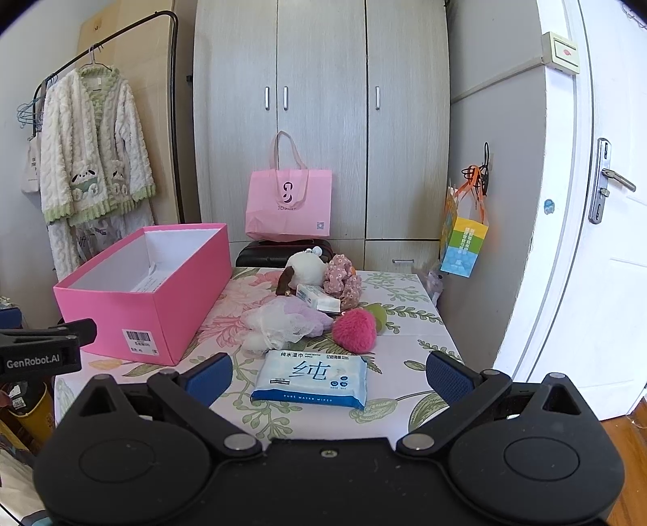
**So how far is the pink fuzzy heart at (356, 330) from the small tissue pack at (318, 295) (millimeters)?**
105 millimeters.

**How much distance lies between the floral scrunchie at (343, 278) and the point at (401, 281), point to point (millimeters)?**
167 millimeters.

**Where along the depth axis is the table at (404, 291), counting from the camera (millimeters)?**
551 millimeters.

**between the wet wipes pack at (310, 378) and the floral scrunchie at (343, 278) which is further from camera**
The floral scrunchie.

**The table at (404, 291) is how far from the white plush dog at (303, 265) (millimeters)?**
193 millimeters.

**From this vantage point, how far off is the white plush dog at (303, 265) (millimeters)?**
508 millimeters.

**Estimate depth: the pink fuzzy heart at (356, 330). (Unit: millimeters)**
371 millimeters.

